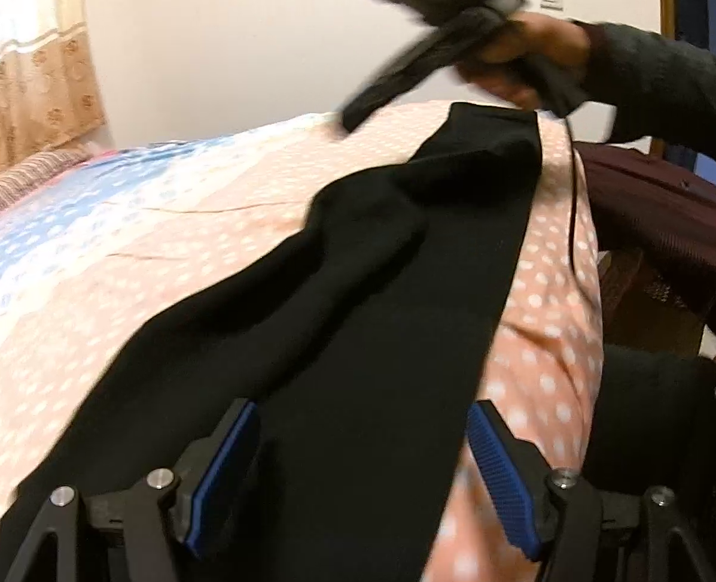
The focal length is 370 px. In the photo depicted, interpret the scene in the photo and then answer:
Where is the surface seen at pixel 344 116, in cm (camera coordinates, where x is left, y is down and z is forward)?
(0.9, -12.3, 23.7)

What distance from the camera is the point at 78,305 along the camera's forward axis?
0.817 feet

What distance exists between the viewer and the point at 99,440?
0.366 ft

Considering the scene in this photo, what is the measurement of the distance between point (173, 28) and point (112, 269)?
182.4cm

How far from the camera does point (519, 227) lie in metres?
0.25

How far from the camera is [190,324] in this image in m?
0.15

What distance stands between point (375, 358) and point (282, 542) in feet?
0.29

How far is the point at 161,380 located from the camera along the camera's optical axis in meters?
0.14

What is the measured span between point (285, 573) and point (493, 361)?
0.13 m

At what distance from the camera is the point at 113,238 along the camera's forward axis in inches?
14.44

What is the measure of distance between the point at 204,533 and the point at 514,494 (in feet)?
0.23

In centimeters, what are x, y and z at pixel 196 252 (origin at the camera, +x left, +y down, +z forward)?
(13.6, -3.3, 28.7)

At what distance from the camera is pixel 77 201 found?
0.56m

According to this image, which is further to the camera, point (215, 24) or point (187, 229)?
point (215, 24)

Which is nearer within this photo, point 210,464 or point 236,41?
point 210,464

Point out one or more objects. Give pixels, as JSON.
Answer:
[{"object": "pillows", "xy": [14, 177]}, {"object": "curtain", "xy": [14, 51]}, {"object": "dark maroon table", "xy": [671, 213]}, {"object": "blue band", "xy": [14, 236]}, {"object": "peach dotted quilt", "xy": [43, 333]}]

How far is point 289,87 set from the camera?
138.8 centimetres

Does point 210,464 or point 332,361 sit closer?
point 210,464
